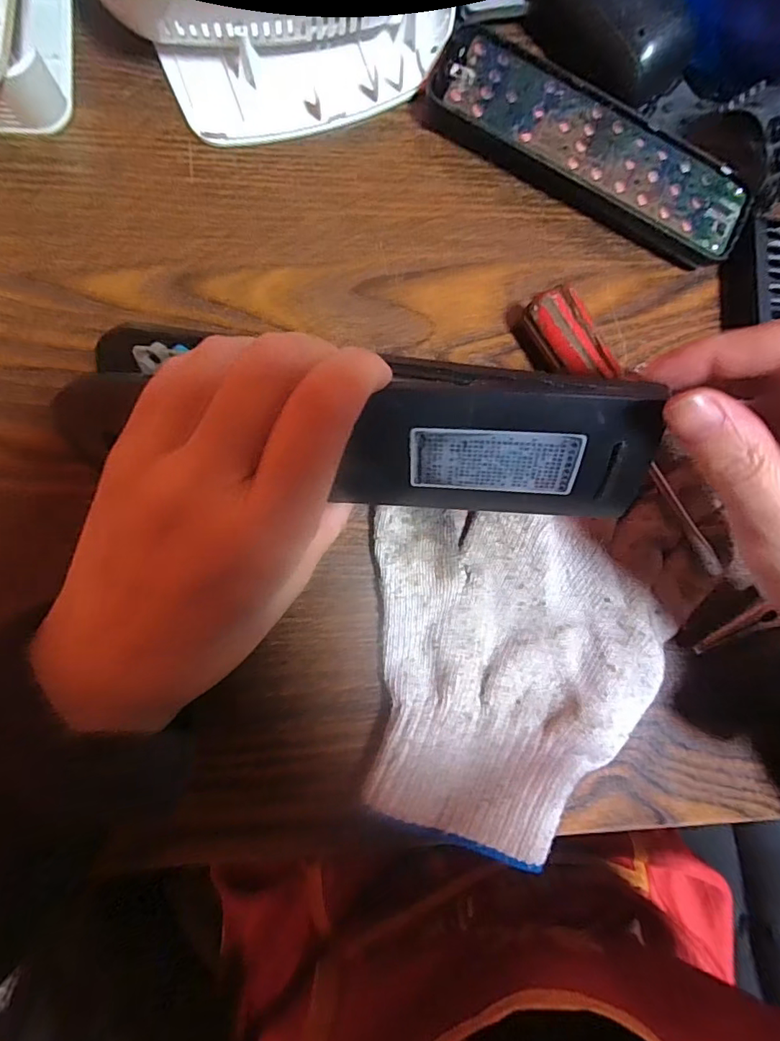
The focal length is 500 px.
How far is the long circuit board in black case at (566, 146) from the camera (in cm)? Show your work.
Edge pixels: (437, 65), (739, 236)
Physical size: about 16.1 cm
Size in the image = sqrt((739 - 437)^2 + (236 - 65)^2) = 347 px
Distance = focal length * physical size / size in the image = 500 * 16.1 / 347 = 23.2 cm
